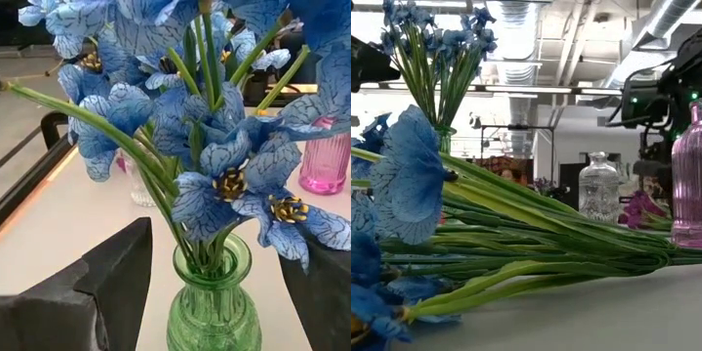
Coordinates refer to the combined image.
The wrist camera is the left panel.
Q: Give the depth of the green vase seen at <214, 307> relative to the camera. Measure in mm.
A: Depth: 209 millimeters.
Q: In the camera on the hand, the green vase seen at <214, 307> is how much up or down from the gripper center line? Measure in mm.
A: 96 millimeters down in the tool frame.
